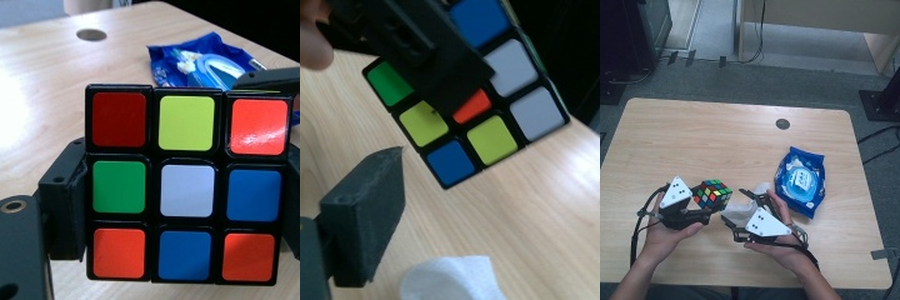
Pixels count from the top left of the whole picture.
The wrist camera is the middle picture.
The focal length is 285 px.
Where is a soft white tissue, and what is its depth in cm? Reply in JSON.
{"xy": [449, 281], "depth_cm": 17.1}
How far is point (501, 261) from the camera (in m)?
0.198
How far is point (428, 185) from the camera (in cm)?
23.8
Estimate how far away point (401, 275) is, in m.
0.163
